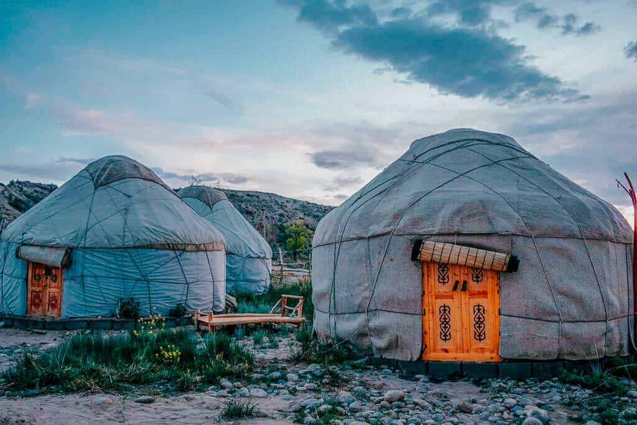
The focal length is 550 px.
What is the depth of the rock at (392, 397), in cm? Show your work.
Edge pixels: (383, 396), (404, 396)
Physical size ~ 19.5 cm
Size in the image = 404 - 383 = 21 px
Distance = focal length * physical size / size in the image = 550 * 19.5 / 21 = 510.7 cm
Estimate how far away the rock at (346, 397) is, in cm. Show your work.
Edge pixels: (337, 396), (356, 399)
Physical size ~ 16.9 cm
Size in the image = sqrt((356 - 337)**2 + (399 - 396)**2) = 19 px
Distance = focal length * physical size / size in the image = 550 * 16.9 / 19 = 489.2 cm
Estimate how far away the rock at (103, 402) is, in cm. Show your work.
Edge pixels: (91, 401), (112, 401)
Physical size ~ 17.1 cm
Size in the image = 112 - 91 = 21 px
Distance = focal length * physical size / size in the image = 550 * 17.1 / 21 = 447.9 cm
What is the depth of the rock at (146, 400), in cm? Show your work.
Edge pixels: (134, 400), (155, 400)
Physical size ~ 18.0 cm
Size in the image = 155 - 134 = 21 px
Distance = focal length * physical size / size in the image = 550 * 18.0 / 21 = 471.4 cm
